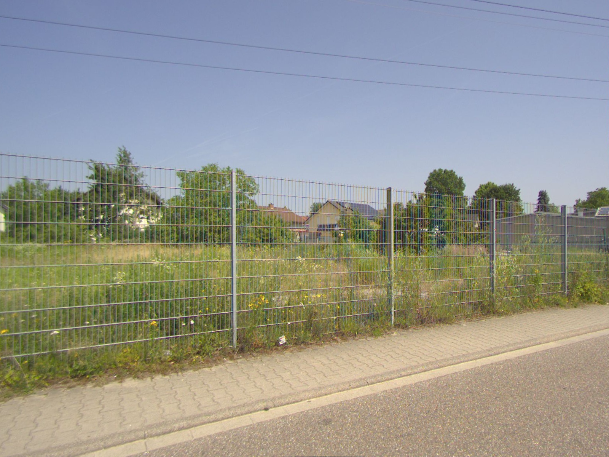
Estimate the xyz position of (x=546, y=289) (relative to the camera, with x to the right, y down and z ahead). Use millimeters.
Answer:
(5282, 1270, 7875)

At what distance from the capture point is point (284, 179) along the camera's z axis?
5002mm

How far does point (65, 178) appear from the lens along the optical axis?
3.85 meters

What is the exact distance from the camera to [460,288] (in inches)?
301

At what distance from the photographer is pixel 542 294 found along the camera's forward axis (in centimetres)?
769

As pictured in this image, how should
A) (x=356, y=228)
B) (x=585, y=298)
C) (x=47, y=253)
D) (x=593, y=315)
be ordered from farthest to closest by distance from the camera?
(x=47, y=253) → (x=356, y=228) → (x=585, y=298) → (x=593, y=315)

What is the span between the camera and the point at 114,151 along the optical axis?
42.4 m

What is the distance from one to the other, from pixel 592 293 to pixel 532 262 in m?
1.72

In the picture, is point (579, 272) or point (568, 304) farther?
point (579, 272)

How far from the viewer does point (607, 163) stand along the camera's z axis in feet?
28.6

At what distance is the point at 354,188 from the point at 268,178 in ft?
4.09

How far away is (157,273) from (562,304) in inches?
303

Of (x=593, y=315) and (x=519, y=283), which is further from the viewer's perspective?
(x=519, y=283)

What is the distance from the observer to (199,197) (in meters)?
29.2

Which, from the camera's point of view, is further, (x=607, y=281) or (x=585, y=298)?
(x=607, y=281)

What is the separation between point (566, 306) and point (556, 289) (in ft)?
2.86

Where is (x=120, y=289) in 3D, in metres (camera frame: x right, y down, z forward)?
(-2.40, 0.76, 5.04)

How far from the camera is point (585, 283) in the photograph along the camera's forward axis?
8.12 meters

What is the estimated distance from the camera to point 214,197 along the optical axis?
2759cm

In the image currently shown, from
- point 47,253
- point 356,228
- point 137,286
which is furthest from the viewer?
point 47,253

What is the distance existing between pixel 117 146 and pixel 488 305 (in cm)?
4440

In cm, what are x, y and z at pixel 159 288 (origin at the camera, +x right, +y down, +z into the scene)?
(-194, 77, 516)

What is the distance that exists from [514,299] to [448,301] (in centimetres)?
185
